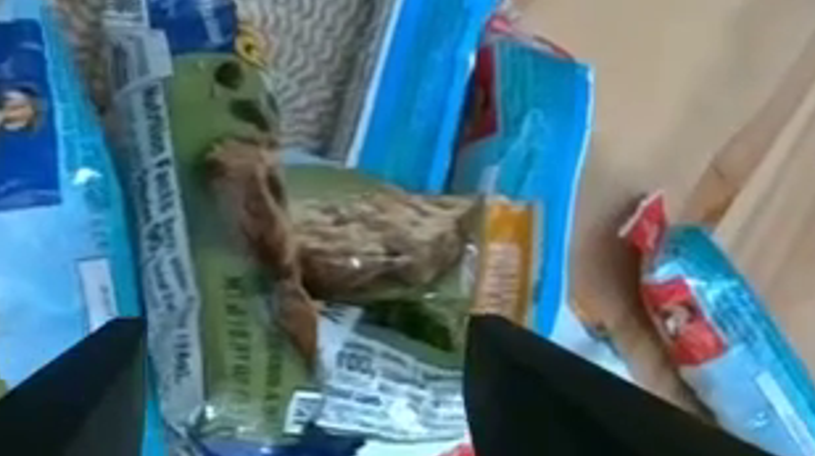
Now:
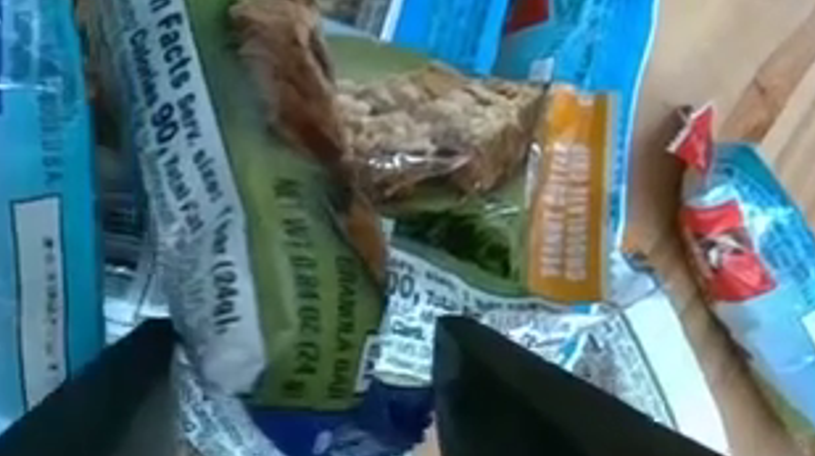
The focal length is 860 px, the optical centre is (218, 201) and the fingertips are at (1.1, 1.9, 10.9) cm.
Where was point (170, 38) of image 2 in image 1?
[162, 176]
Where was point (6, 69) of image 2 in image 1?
[62, 174]
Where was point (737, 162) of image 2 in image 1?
[684, 242]
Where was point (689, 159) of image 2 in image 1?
[639, 242]
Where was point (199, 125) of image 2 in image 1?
[175, 239]
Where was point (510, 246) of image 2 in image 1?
[450, 326]
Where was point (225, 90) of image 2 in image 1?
[197, 215]
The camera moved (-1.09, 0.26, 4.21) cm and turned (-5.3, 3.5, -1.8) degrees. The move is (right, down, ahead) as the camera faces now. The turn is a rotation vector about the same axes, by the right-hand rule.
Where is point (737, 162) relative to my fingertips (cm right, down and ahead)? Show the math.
Same point in image 1: (684, 242)
Lens distortion: small
Without the rotation = (684, 242) rotated by (5.3, -3.5, 1.8) degrees = (618, 176)
Parallax in x = 618 - 737 = -119 px
Pixels from centre = 618 - 218 = 400 px
Depth = (focal length * move right - pixels from centre * move ahead) / parallax = (860 * (-1.09) - 400 * 4.21) / (-119) = (-937.4 - 1684) / (-119) = -2621.4 / (-119) = 22.0 cm
Right of the camera = (x - centre x) * depth / focal length = (737 - 218) * 22.0 / 860 = 13.3 cm
Down from the camera = (y - centre y) * depth / focal length = (162 - 201) * 22.0 / 860 = -1.0 cm
From the fingertips = (right, down, depth) - fingertips = (13.3, -1.0, 22.0) - (1.1, 1.9, 10.9) = (12.2, -2.9, 11.1) cm
Between the fingers? no
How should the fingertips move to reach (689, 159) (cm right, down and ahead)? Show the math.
Same point in image 1: (639, 242)
Lens distortion: small
Without the rotation = (639, 242) rotated by (5.3, -3.5, 1.8) degrees = (575, 174)
Parallax in x = 575 - 689 = -114 px
Pixels from centre = 575 - 218 = 357 px
Depth = (focal length * move right - pixels from centre * move ahead) / parallax = (860 * (-1.09) - 357 * 4.21) / (-114) = (-937.4 - 1502.97) / (-114) = -2440.37 / (-114) = 21.4 cm
Right of the camera = (x - centre x) * depth / focal length = (689 - 218) * 21.4 / 860 = 11.7 cm
Down from the camera = (y - centre y) * depth / focal length = (159 - 201) * 21.4 / 860 = -1.0 cm
From the fingertips = (right, down, depth) - fingertips = (11.7, -1.0, 21.4) - (1.1, 1.9, 10.9) = (10.6, -2.9, 10.5) cm
Between the fingers? no
